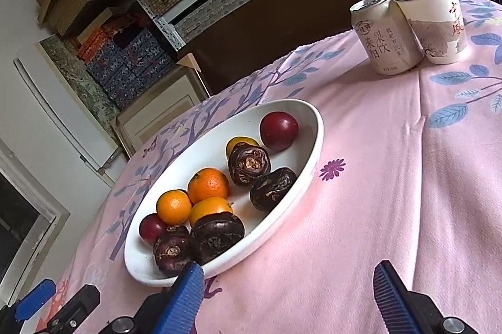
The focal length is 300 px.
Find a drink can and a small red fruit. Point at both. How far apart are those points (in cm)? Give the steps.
Drink can: at (381, 27), depth ≈ 28.1 cm
Small red fruit: at (278, 128), depth ≈ 30.0 cm
Offset across the image ≈ 15.9 cm
Depth offset = 30.0 - 28.1 = 1.9 cm
Distance = √(offset across the image² + depth offset²) = √(15.9² + 1.9²) = 16.0 cm
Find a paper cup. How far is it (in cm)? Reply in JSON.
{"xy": [430, 5], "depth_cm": 22.7}
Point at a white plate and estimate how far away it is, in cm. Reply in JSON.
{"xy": [208, 152], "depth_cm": 40.0}
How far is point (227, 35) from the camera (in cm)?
111.4
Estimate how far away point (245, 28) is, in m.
1.084
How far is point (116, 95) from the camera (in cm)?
145.6
